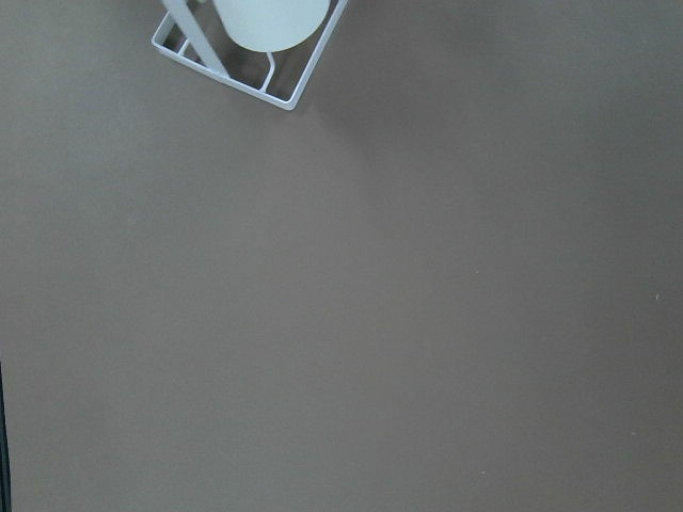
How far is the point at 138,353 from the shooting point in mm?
395

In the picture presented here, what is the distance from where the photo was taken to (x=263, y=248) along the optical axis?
1.310 feet

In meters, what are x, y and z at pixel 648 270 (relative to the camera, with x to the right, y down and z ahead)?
(0.233, 0.009, 0.376)

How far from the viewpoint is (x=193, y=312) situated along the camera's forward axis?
1.300ft

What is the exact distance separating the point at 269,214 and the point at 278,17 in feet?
0.491

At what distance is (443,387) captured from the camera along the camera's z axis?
375 mm

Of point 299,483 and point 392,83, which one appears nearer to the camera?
point 299,483

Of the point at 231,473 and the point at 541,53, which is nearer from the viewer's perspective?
the point at 231,473

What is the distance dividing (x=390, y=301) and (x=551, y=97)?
0.209 metres

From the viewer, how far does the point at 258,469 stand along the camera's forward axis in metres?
0.377

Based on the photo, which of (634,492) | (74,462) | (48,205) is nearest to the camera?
(634,492)

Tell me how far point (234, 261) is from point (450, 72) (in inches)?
9.26

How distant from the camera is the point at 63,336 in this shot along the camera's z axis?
401 millimetres

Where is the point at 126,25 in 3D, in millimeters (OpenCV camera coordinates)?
(-189, -205, 434)

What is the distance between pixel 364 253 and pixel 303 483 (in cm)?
18.1

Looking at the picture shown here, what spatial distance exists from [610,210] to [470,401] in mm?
183

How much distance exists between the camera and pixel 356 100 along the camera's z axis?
410 millimetres

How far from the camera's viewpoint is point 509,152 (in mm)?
396

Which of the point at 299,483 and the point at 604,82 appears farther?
the point at 604,82

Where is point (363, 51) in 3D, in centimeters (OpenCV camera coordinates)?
(1.8, -17.3, 41.5)

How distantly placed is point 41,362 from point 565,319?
0.414 meters

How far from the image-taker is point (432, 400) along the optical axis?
0.375 metres

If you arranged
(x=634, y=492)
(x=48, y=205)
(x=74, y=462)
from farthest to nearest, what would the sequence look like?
(x=48, y=205) > (x=74, y=462) > (x=634, y=492)
